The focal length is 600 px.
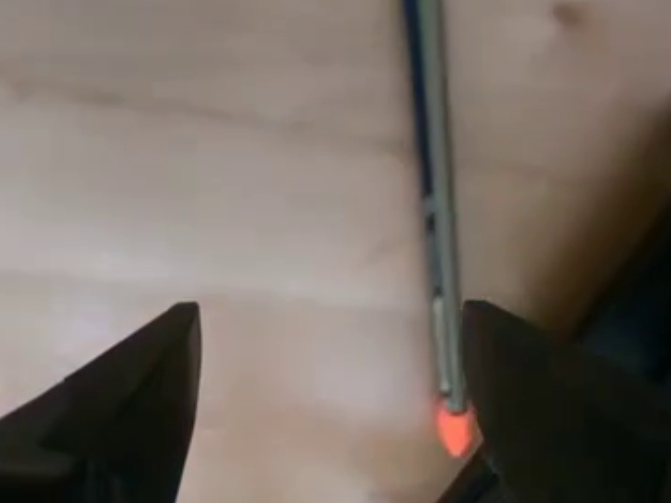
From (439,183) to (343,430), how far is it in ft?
0.308

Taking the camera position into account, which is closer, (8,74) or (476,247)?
(8,74)

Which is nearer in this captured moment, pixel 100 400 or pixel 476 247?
pixel 100 400

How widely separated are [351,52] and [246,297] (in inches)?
2.56

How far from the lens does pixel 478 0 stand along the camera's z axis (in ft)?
0.368

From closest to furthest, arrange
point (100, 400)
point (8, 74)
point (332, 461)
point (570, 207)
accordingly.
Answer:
point (100, 400)
point (8, 74)
point (570, 207)
point (332, 461)

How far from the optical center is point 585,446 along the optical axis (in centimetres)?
7.6

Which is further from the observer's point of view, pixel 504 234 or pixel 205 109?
pixel 504 234

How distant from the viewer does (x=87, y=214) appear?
0.123 m

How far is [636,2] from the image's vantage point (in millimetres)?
119

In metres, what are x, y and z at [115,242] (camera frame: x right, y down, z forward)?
(-0.049, -0.002, 0.129)

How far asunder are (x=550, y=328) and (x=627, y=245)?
32 millimetres

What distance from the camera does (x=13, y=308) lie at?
0.441ft

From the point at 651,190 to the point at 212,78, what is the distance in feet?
0.364

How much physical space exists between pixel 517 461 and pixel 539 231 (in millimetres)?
76

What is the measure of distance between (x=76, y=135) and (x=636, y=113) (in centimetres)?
12.0

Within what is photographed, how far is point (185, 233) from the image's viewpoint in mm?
131

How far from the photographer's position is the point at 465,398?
192 millimetres

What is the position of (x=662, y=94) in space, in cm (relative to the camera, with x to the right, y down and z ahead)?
(7.1, -3.4, 13.5)

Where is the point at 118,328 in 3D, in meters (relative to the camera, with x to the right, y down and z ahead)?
(-0.054, 0.019, 0.145)

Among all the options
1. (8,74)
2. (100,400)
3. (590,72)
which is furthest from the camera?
(590,72)

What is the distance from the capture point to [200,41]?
0.105 meters

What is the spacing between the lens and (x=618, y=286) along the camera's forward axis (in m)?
0.152
